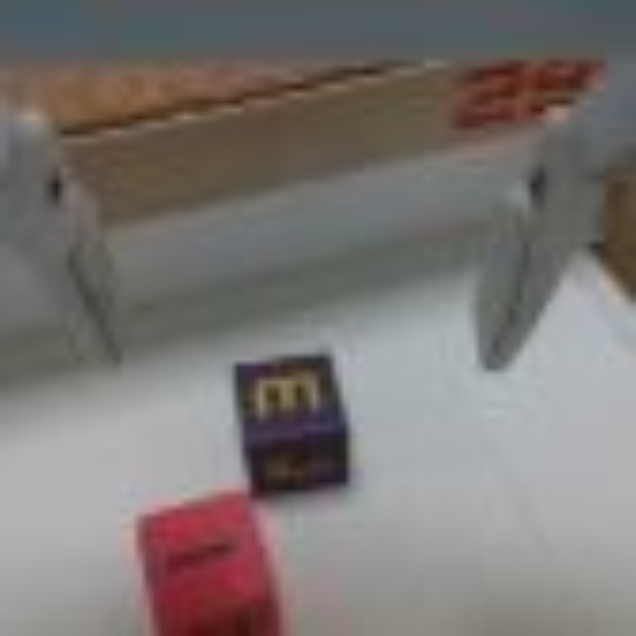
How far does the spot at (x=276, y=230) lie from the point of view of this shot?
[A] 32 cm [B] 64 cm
A

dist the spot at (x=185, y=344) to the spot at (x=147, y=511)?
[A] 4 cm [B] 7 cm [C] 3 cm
B

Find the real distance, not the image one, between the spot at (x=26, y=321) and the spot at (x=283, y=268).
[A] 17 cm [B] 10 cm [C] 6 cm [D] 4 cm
B

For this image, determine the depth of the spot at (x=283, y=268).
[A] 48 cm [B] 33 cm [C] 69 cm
B

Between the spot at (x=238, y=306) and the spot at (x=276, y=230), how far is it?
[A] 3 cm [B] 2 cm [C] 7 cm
A

